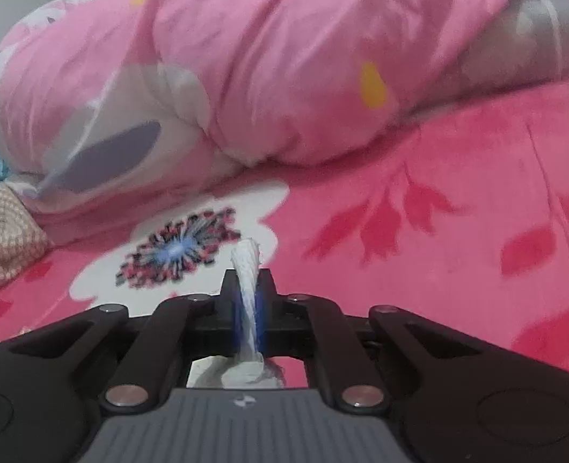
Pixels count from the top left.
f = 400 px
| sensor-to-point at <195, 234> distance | 423 mm |
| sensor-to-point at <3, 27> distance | 1413 mm |
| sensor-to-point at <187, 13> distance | 375 mm |
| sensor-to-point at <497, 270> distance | 247 mm |
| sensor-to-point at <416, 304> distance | 252 mm |
